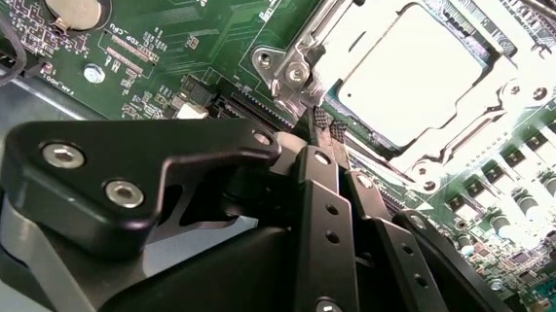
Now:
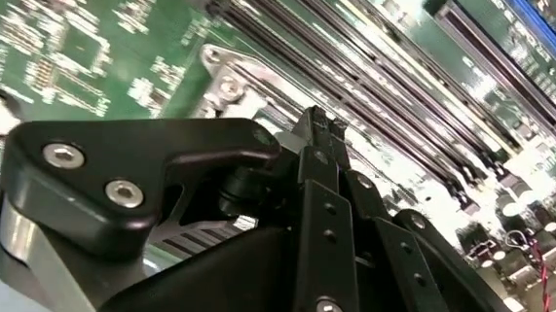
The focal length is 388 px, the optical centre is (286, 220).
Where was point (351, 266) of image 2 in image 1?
on the gripper
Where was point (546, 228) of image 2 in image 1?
out of view
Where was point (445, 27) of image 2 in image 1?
out of view
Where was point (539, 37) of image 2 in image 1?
out of view
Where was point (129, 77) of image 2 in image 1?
out of view
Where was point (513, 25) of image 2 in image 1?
out of view
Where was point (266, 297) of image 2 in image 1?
on the gripper
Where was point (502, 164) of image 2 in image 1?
out of view
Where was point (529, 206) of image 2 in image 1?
out of view
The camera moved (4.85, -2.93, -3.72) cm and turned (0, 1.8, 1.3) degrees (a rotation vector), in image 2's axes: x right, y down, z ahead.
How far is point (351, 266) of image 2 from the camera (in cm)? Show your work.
Match in image 1: it moves with the camera, so can't triangulate
Depth by eye ≈ 8.4 cm
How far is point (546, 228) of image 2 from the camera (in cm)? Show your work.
Match in image 1: out of view, so can't triangulate
Depth by eye ≈ 19.8 cm
